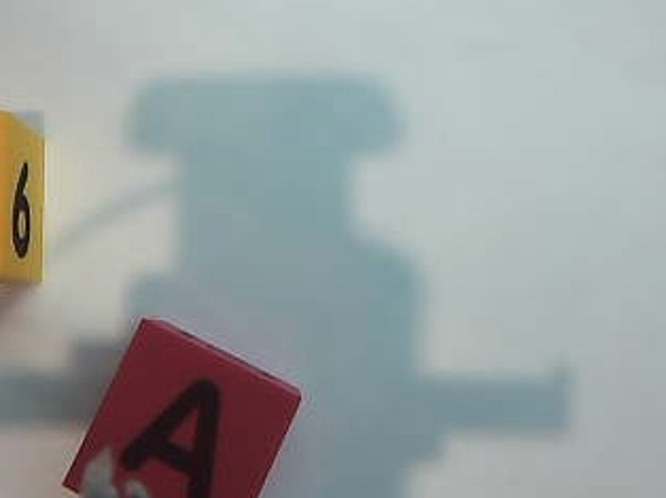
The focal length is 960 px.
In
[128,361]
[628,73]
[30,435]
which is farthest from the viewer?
[628,73]

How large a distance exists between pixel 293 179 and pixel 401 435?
0.296ft

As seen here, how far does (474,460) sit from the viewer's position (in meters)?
0.326

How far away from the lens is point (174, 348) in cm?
27.4

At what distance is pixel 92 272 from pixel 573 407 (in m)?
0.163

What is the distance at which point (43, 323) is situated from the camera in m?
0.321

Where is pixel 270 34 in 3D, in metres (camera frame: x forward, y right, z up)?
(0.334, -0.021, 0.075)

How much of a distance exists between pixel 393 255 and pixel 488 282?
0.032 metres

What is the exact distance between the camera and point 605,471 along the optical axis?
328 millimetres

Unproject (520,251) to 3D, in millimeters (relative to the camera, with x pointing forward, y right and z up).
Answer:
(333, 61, 0)

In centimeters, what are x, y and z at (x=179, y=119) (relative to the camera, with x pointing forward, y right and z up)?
(32.9, -5.3, 4.5)

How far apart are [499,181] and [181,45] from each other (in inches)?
4.67

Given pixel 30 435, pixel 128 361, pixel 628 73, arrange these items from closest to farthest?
1. pixel 128 361
2. pixel 30 435
3. pixel 628 73

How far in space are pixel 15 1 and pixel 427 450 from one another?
0.209 metres

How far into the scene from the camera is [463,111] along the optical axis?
1.100 ft

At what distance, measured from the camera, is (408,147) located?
333 mm

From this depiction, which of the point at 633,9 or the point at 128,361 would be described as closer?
the point at 128,361

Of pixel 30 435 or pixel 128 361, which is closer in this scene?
pixel 128 361

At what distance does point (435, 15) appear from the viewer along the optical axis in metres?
0.337

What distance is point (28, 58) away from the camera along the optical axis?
0.328 meters

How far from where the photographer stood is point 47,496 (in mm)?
317

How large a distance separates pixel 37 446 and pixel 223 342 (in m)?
0.070

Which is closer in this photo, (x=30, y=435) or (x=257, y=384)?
(x=257, y=384)
